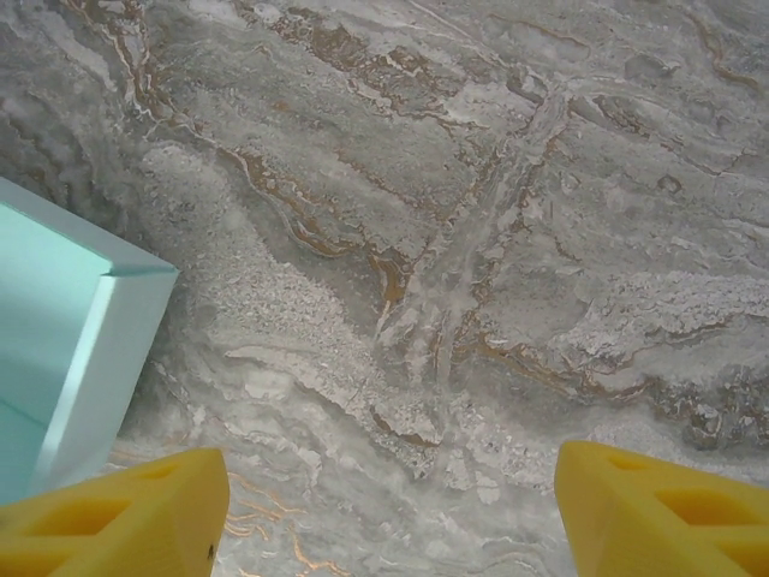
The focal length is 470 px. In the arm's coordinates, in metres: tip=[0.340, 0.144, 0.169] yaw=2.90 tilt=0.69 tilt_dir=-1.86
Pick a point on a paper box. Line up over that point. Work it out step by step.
Paper box: pixel (72, 326)
Where the gripper would land: (377, 431)
Gap right in the picture ≈ -0.155 m
Gap up in the picture ≈ 0.053 m
Picture right, in the arm's axes = (cos(yaw), sin(yaw)) = (cos(2.90), sin(2.90)) = (-0.971, 0.239)
Picture up, in the arm's axes = (-sin(yaw), cos(yaw)) = (-0.239, -0.971)
Move = gap right * picture right + gap up * picture up = -0.155 * (-0.971, 0.239) + 0.053 * (-0.239, -0.971) = (0.138, -0.089) m
Goal = tip + move = (0.340, 0.144) + (0.138, -0.089) = (0.478, 0.055) m
Distance to move = sqrt(0.138^2 + (-0.089)^2) = 0.164 m
Already lined up (within 0.02 m)? 0.164 >= 0.02, so no
